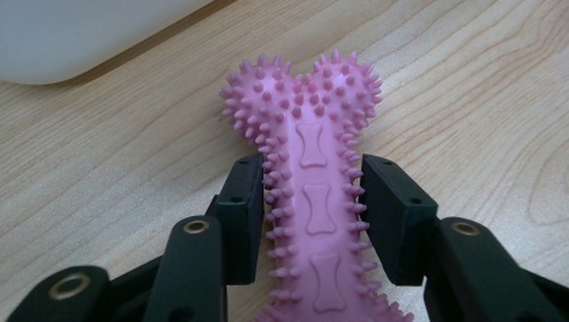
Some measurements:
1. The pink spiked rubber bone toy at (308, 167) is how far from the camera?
Seen from the camera, the pink spiked rubber bone toy at (308, 167) lies at a depth of 8.2 centimeters.
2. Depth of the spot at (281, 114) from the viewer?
The spot at (281, 114) sits 8.7 centimeters from the camera.
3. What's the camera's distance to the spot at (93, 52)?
The spot at (93, 52) is at a depth of 11.6 centimeters.
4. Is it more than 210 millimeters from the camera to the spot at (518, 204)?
No.
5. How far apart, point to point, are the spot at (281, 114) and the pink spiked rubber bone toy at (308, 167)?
The 3D distance between the spot at (281, 114) and the pink spiked rubber bone toy at (308, 167) comes to 1.8 centimeters.
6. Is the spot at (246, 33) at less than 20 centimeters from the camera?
Yes.
